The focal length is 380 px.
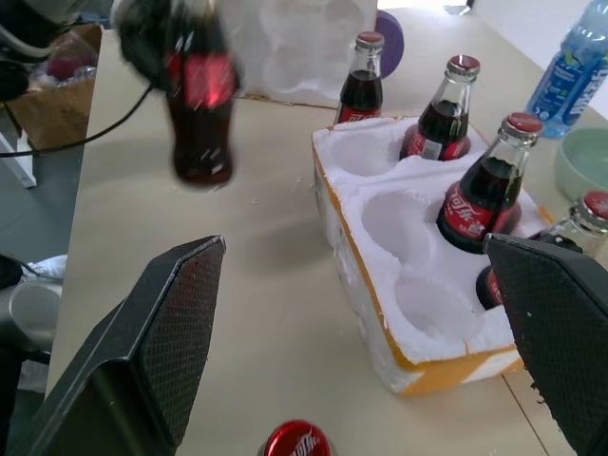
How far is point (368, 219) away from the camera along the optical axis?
339 mm

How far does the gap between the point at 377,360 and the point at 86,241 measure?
1.136 feet

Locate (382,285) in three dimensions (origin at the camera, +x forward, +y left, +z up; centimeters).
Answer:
(28.6, -6.3, -4.4)

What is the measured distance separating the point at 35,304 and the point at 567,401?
1.896 feet

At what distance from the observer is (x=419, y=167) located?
1.196 ft

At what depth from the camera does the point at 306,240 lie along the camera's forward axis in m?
0.433

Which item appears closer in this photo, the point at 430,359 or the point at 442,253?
the point at 430,359

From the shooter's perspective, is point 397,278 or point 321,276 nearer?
point 397,278

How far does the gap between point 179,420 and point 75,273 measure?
40.1 centimetres

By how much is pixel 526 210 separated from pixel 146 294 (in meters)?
0.346

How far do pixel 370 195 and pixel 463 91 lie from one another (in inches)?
5.00

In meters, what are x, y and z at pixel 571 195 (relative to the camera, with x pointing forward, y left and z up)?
(0.464, -0.341, 0.041)

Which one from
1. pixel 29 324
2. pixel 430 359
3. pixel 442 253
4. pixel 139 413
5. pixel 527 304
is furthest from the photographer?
pixel 29 324

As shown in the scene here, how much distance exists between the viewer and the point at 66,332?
36.0cm

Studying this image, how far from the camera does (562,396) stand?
2.76 inches

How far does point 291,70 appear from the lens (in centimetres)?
54.9

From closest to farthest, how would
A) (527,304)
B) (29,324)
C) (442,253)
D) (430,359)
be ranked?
(527,304)
(430,359)
(442,253)
(29,324)

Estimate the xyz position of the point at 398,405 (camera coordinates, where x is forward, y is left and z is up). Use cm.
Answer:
(32.0, -8.5, -15.3)

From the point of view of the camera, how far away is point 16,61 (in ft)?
0.999

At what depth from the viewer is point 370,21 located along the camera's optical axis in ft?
1.594

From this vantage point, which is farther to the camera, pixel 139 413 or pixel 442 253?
pixel 442 253

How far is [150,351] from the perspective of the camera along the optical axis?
0.197ft

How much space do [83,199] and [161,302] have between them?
0.479 metres
